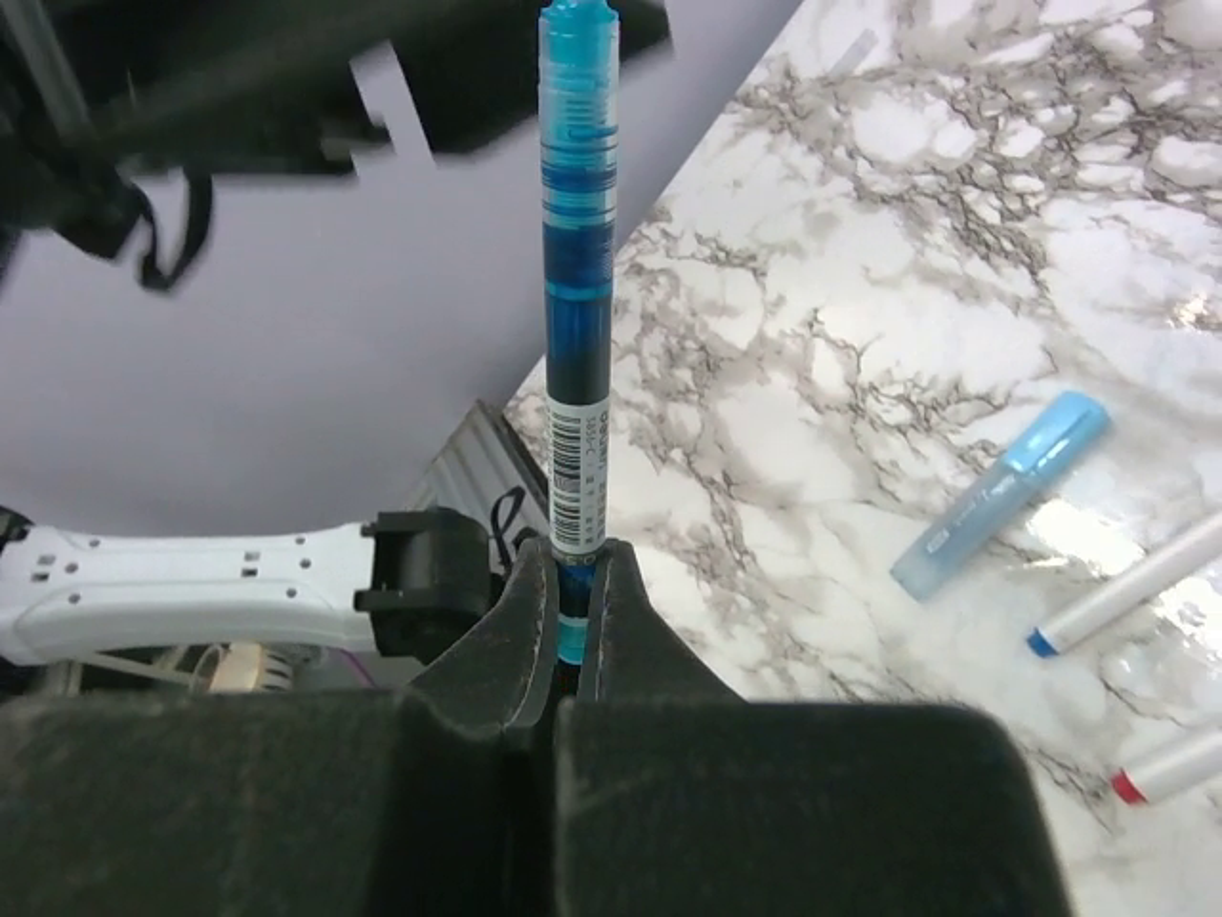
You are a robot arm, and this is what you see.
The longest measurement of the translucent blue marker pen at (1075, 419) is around 4.6 inches.
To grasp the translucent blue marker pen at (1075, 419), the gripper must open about 0.9 inches.
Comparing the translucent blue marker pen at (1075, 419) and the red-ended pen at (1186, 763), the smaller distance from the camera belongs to the red-ended pen.
